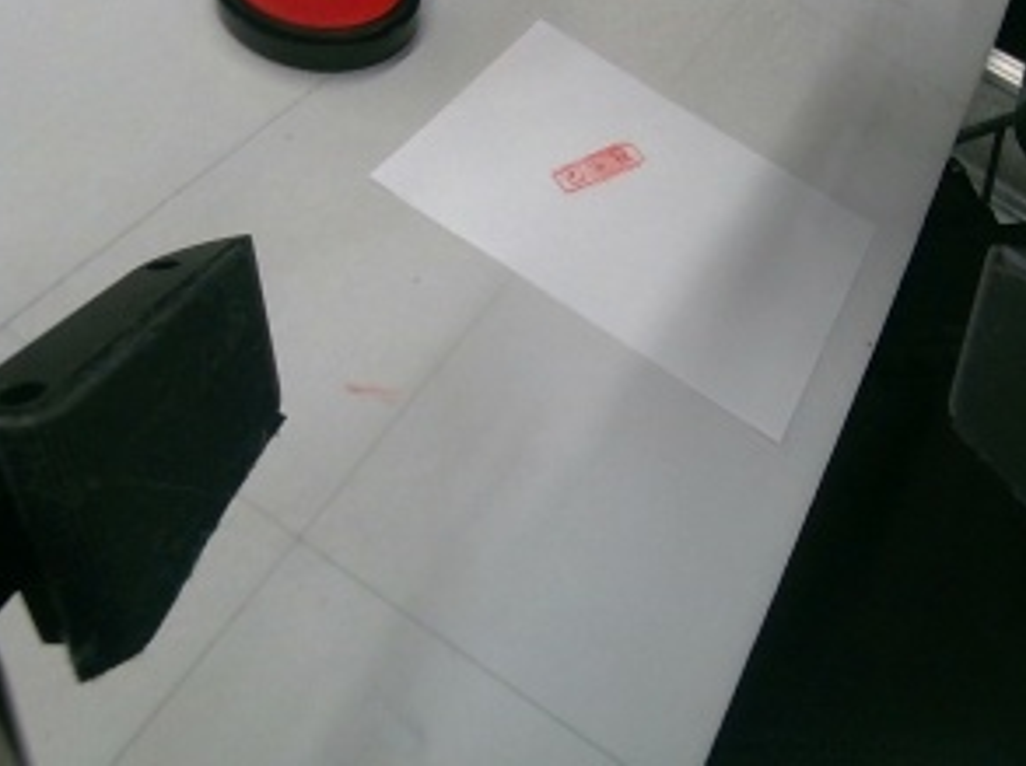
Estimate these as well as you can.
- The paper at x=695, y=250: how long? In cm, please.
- 14.6cm
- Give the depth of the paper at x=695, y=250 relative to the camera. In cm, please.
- 25.0cm
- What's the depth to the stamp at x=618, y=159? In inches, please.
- 10.3in
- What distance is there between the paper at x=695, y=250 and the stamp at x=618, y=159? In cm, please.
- 4.3cm
